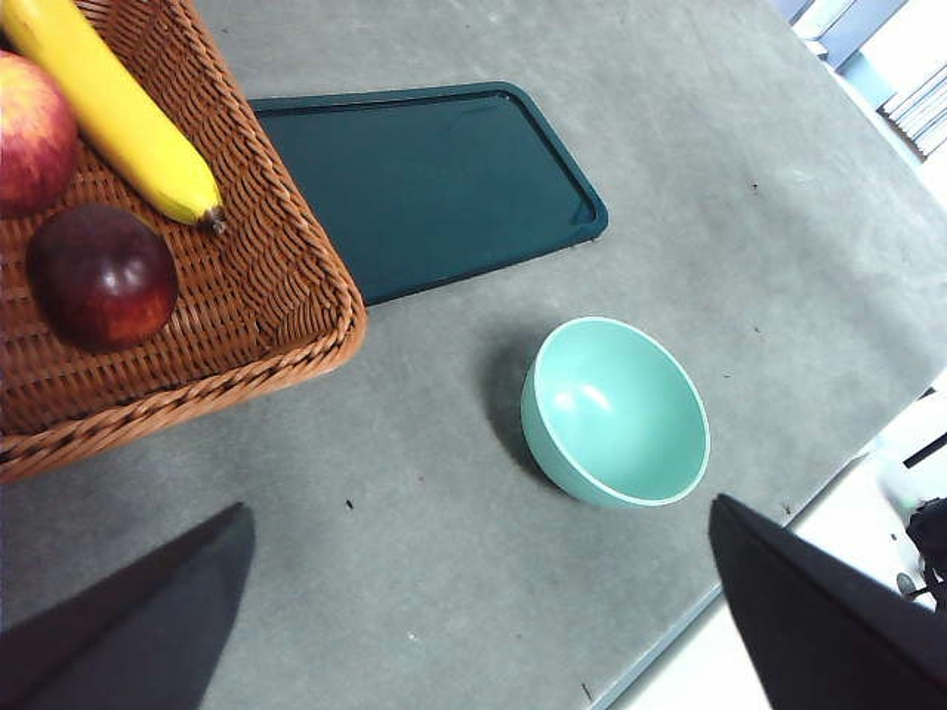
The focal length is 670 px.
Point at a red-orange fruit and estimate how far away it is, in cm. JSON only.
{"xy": [34, 129], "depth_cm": 29.7}
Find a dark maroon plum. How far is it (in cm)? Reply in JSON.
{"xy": [99, 275], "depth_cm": 28.1}
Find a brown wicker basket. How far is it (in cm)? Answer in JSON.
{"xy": [281, 281], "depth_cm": 35.4}
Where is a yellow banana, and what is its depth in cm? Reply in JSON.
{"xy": [117, 105], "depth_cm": 34.3}
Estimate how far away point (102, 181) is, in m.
0.37
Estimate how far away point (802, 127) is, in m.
0.82
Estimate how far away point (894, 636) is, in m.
0.08
